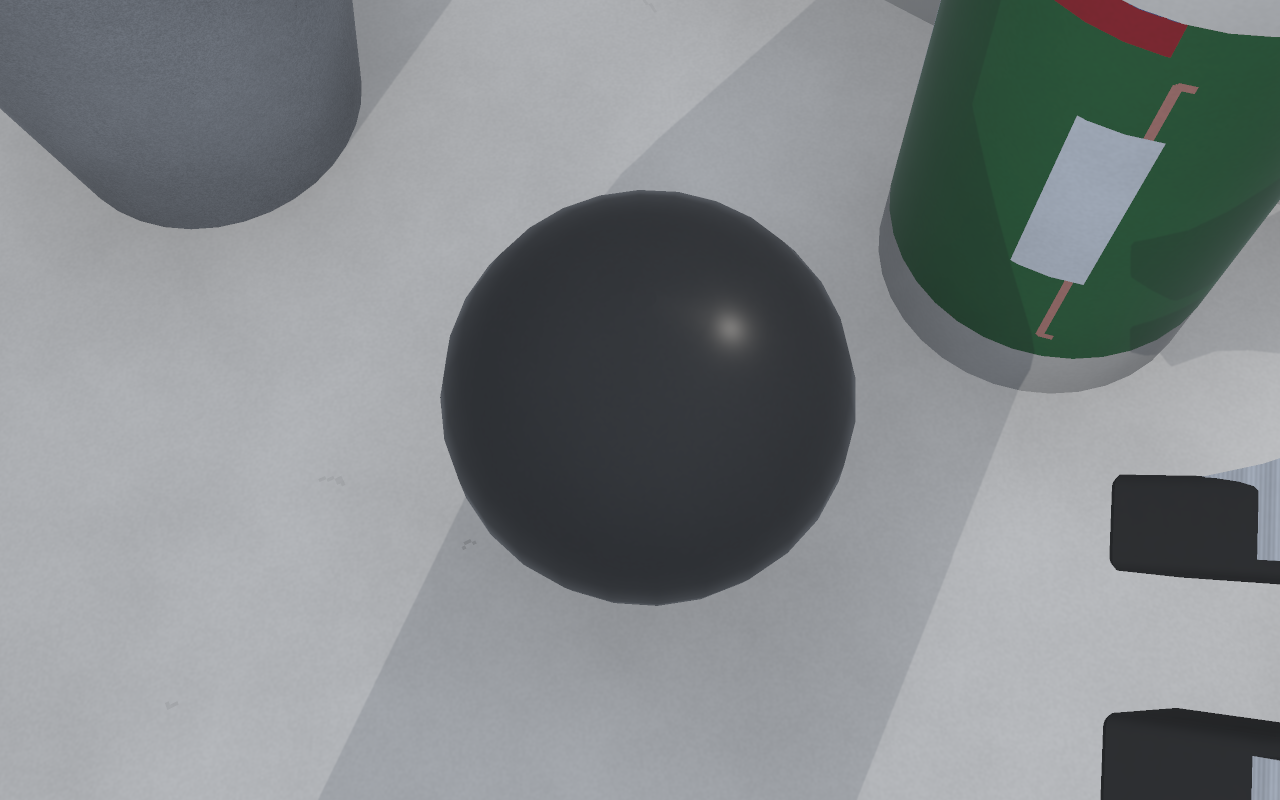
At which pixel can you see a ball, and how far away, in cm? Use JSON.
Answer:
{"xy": [648, 397], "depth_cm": 17.7}

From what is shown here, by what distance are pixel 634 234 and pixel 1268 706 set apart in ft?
0.447

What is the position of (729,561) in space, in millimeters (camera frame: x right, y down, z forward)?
(13, 24, 191)

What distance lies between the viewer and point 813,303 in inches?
7.59

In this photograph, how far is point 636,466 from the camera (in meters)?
0.178

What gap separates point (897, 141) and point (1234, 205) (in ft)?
0.299

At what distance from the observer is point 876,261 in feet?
0.848

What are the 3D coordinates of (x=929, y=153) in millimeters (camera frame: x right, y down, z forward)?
(48, -41, 214)

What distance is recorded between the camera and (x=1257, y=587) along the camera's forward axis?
0.229 metres

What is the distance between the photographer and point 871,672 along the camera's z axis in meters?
0.224

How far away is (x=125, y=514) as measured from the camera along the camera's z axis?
9.42 inches

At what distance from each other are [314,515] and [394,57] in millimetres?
106

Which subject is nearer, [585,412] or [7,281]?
[585,412]

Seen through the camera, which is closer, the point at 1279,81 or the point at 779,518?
the point at 1279,81

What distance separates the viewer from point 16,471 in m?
0.243

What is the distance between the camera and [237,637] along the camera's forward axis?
9.02 inches

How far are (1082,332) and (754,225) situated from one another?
0.214 feet

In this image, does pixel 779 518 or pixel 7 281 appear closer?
pixel 779 518
